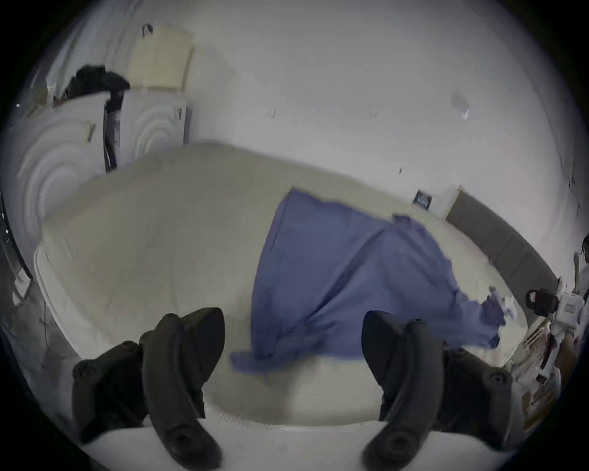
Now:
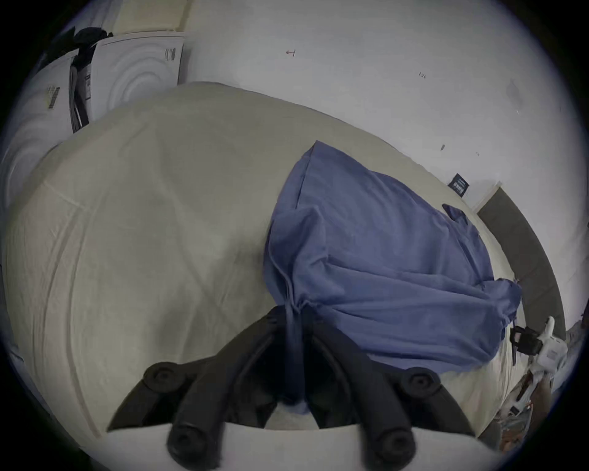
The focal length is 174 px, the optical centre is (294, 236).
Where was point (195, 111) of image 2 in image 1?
[215, 169]
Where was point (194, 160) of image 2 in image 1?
[232, 199]
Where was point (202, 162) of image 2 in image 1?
[237, 200]
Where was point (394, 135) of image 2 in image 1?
[357, 171]
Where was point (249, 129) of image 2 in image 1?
[254, 182]
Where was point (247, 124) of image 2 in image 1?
[252, 179]
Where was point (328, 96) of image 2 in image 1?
[302, 148]
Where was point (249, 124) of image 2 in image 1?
[253, 179]
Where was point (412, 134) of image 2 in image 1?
[372, 166]
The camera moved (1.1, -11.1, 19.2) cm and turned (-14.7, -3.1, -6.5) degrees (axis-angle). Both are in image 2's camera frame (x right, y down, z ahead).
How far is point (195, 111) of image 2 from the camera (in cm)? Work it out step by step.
Match in image 1: (215, 169)
Lens distortion: too large to triangulate
Estimated depth ≈ 29.3 cm
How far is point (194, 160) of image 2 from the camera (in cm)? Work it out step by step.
Match in image 1: (232, 199)
Lens distortion: too large to triangulate
Estimated depth ≈ 18.2 cm
